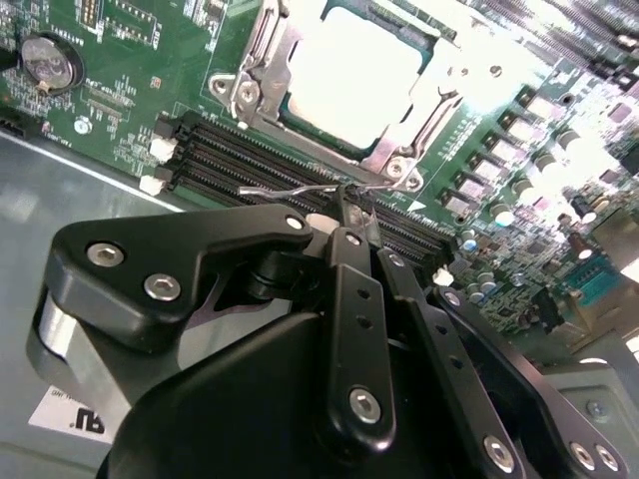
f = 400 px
Determine whether the cover at x=268, y=60 is located at a distance greater than 60 millimeters from the camera.
=> Yes
the depth at the point at x=332, y=453? Tell me briefly.
=> Roughly 62 millimeters from the viewpoint.
What depth does the camera see the socket at x=311, y=140 at? Tell me briefly.
=> 168 millimeters.
